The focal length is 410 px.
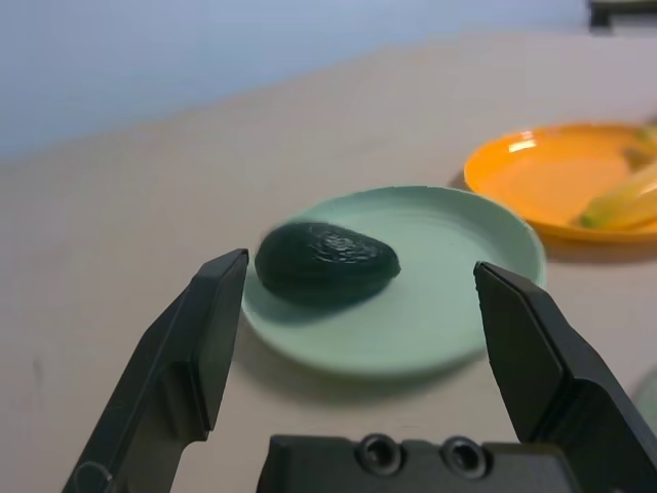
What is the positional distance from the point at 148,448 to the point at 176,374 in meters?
0.014

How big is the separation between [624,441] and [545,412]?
16 mm

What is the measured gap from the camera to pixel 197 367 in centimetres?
8.2

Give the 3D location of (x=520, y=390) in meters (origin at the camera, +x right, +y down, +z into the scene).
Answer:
(0.046, 0.034, 0.096)

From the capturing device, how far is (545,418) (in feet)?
0.280

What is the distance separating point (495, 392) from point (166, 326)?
18.6cm

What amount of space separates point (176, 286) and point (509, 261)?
0.259 m

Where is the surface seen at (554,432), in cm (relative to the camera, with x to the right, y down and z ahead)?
(4.8, 3.9, 8.6)

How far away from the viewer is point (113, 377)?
265 mm

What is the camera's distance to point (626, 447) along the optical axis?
7.0 centimetres

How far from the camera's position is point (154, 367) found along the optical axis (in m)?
0.077

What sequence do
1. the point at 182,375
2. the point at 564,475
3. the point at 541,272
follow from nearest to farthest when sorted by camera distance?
the point at 564,475
the point at 182,375
the point at 541,272

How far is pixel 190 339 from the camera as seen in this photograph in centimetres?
8.4

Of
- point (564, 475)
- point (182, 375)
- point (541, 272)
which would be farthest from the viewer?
point (541, 272)

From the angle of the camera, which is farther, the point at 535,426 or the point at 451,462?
the point at 535,426

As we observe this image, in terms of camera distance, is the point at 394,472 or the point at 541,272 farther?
the point at 541,272

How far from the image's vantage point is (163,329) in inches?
3.38

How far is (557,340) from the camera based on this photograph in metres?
0.086

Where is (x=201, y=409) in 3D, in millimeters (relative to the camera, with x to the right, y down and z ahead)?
(-27, 35, 87)

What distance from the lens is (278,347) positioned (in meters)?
0.248

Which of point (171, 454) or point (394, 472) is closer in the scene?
point (394, 472)

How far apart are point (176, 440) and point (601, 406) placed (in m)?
0.084
